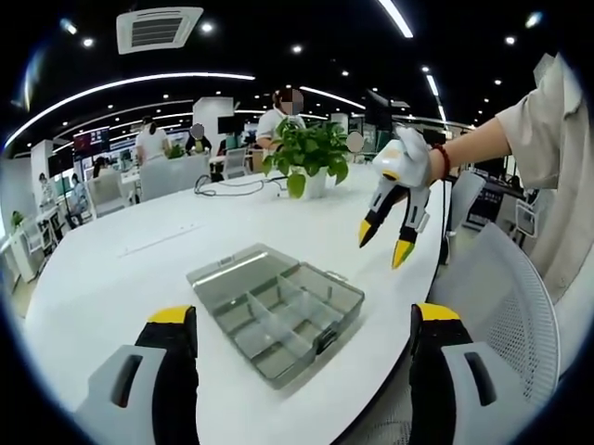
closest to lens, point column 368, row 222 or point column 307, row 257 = point column 368, row 222
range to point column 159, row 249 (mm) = 396
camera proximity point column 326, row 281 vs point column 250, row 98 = point column 326, row 281
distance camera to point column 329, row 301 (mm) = 271
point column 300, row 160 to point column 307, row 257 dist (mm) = 398
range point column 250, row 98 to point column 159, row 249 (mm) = 6053
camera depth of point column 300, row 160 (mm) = 669
